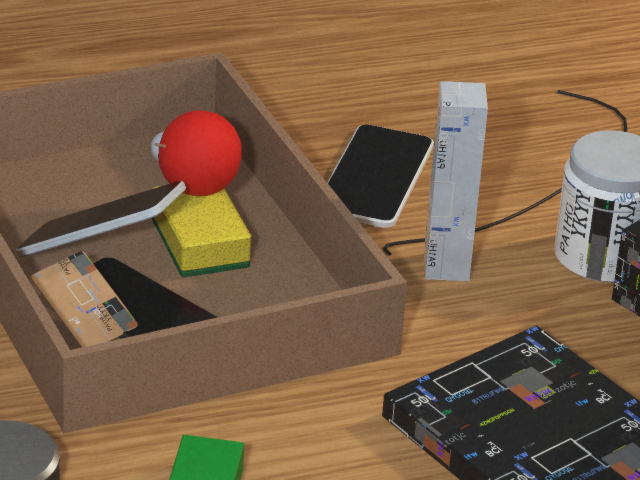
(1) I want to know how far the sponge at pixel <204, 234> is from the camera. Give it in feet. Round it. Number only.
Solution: 7
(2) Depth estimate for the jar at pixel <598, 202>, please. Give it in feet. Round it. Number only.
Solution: 7
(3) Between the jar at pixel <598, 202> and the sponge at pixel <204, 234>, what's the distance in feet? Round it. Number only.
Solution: 1
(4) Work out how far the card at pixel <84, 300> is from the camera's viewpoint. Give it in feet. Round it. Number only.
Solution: 7
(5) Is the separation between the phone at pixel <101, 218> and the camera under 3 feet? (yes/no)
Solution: no
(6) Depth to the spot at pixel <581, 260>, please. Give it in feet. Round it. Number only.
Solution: 7
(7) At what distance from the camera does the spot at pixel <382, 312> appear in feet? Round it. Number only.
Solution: 7
